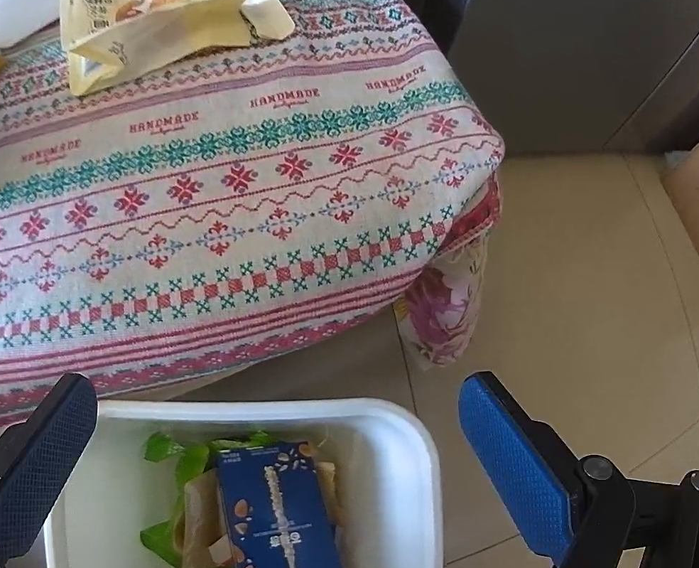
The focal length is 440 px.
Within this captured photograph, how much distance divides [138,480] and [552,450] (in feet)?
1.140

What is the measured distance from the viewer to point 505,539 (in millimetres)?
481

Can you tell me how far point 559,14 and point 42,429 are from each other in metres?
0.507

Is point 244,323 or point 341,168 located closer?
point 244,323

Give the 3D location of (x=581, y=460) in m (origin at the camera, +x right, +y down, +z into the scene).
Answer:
(0.049, 0.036, 0.076)

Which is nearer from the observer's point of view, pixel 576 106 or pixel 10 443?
pixel 10 443

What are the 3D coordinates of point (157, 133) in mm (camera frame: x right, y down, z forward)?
(-105, -83, 215)

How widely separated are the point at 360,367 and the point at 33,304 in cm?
39.3

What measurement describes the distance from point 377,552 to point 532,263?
0.460 metres

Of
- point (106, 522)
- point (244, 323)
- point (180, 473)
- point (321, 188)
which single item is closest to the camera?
point (244, 323)

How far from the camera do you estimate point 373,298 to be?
0.700ft

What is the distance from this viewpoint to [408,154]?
22.2 centimetres

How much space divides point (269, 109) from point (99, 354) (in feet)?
0.520

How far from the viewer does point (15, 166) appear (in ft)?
0.634

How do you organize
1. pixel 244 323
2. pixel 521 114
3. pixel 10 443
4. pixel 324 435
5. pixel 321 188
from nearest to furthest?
1. pixel 10 443
2. pixel 244 323
3. pixel 321 188
4. pixel 324 435
5. pixel 521 114

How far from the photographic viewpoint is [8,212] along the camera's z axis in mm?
184

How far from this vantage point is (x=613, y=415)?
0.564 m

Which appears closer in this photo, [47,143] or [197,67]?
[47,143]

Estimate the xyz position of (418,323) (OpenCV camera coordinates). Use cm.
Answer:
(6.3, 3.6, 40.0)

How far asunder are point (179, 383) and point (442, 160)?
0.188 metres

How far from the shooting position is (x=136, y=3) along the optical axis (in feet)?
0.751

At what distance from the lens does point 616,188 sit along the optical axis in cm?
70.7

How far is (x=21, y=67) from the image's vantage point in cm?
21.5
